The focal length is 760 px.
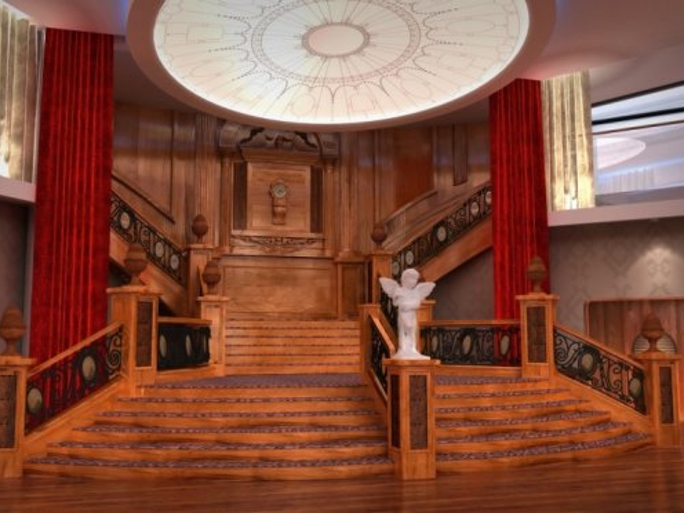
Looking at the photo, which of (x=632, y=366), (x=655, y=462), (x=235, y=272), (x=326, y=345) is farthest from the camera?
(x=235, y=272)

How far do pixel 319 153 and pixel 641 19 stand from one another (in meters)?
5.36

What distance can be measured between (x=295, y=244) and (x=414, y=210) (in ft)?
6.97

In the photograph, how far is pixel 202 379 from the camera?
796 cm

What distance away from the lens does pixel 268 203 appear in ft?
40.3

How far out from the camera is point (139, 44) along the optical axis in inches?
306

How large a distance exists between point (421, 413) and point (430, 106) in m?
5.19

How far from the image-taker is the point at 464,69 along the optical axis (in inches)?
354

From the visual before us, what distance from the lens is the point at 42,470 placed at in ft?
19.5

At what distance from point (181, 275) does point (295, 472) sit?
5.73 meters

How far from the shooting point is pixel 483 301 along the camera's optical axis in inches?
467

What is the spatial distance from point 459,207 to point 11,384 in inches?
288

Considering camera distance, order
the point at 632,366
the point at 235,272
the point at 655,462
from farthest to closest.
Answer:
1. the point at 235,272
2. the point at 632,366
3. the point at 655,462

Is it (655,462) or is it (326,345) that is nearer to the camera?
(655,462)

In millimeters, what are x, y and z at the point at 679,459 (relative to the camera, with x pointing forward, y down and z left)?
(6692, 1783, -2954)

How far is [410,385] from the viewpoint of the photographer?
5947 mm

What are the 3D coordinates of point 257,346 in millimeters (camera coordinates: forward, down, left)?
(9572, 1147, 1077)

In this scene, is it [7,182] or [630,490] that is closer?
[630,490]

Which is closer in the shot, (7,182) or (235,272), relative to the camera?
(7,182)

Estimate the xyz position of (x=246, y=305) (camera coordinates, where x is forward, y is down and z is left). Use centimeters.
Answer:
(1174, 76, 149)

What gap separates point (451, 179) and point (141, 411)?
25.5ft

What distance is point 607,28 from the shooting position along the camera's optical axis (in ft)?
30.7

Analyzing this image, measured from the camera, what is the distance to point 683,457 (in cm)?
687
